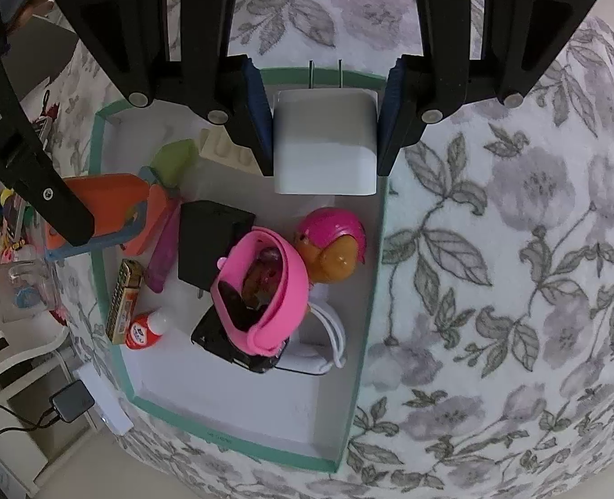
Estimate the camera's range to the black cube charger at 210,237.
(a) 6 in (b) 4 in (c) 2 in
(a) 6 in
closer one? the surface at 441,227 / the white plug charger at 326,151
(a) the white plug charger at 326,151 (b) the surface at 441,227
(a) the white plug charger at 326,151
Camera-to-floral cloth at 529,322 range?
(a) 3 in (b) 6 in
(b) 6 in
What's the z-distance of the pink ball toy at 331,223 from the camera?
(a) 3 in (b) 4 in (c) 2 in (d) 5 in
(d) 5 in
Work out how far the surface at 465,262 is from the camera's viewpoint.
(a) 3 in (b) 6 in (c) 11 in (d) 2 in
(b) 6 in
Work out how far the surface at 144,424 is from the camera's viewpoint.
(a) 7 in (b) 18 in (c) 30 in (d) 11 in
(d) 11 in
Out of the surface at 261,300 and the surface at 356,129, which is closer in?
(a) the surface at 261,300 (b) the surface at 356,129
(b) the surface at 356,129
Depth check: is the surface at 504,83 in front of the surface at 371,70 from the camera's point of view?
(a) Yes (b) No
(a) Yes
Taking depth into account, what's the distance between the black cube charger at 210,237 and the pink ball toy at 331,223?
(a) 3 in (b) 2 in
(a) 3 in
